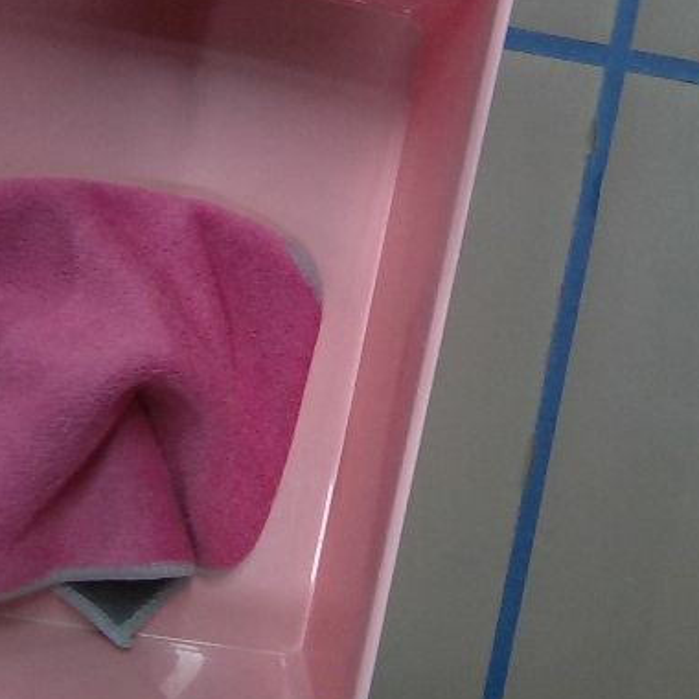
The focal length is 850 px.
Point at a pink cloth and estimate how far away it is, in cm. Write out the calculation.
Pixel: (107, 357)
Edges: (90, 183), (142, 577)
Apparent size = √((142 - 90)² + (577 - 183)²) = 397 px
True size ≈ 17.2 cm
Depth = focal length × true size / apparent size = 850 × 17.2 / 397 = 36.8 cm
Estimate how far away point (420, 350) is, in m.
0.309
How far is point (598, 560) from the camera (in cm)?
41.8
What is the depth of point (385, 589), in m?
0.306
